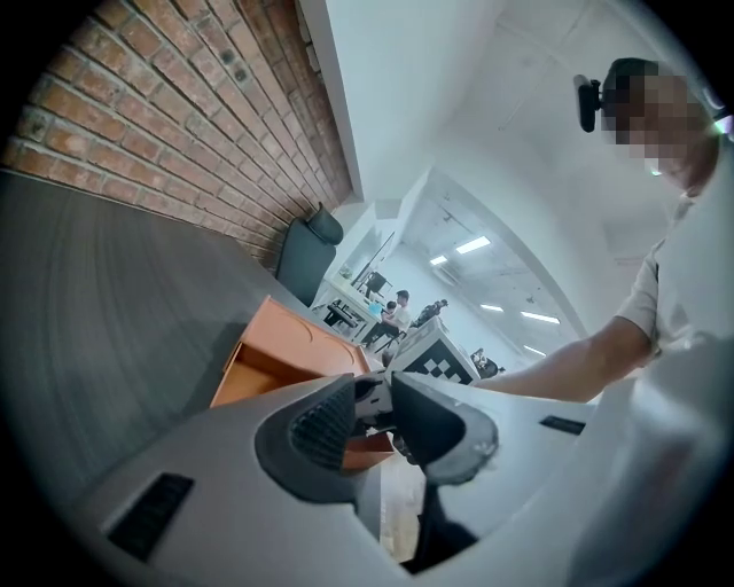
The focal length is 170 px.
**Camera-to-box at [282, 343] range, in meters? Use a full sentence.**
Looking through the camera, the box at [282, 343] is about 0.240 meters away.

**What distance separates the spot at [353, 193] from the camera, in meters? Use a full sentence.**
The spot at [353, 193] has a depth from the camera of 1.227 meters.

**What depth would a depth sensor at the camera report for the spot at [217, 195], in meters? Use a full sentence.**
The spot at [217, 195] appears at a camera distance of 0.431 meters.

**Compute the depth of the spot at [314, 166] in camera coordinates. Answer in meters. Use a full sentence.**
The camera depth at the spot at [314, 166] is 0.736 meters.

